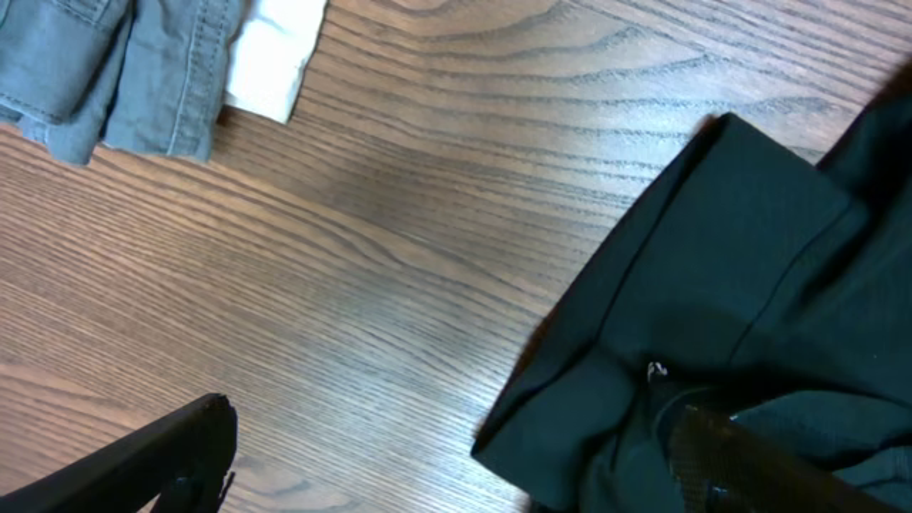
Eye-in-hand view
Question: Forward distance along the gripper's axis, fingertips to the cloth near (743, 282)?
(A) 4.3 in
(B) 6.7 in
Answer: (A) 4.3 in

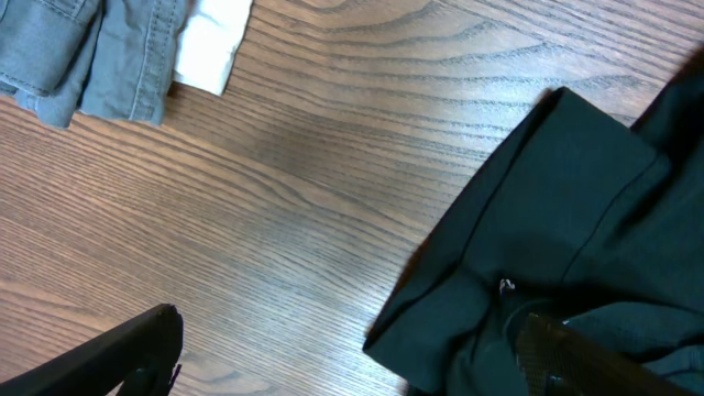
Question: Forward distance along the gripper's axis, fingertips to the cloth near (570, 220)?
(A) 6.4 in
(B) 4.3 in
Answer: (B) 4.3 in

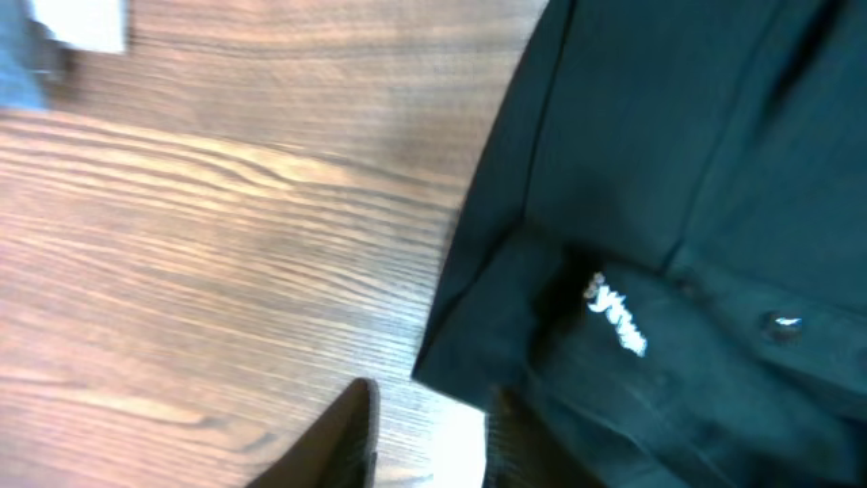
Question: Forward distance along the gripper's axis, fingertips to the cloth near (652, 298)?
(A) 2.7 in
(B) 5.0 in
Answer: (A) 2.7 in

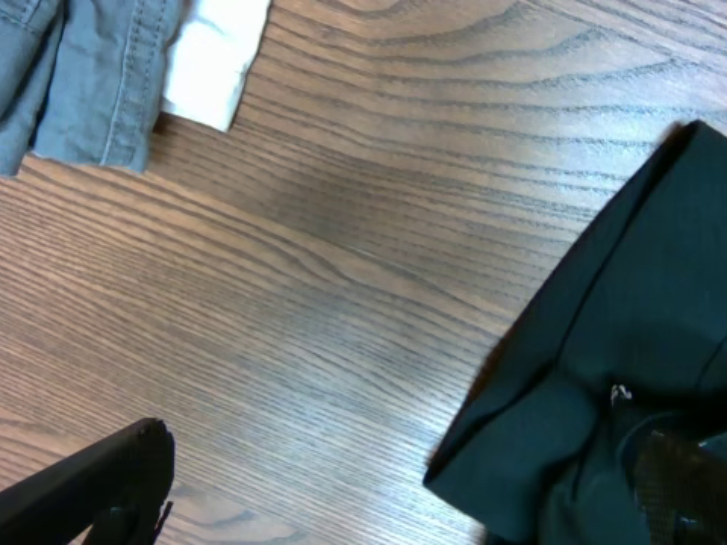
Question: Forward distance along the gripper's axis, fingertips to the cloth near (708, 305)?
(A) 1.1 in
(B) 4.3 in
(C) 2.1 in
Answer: (B) 4.3 in

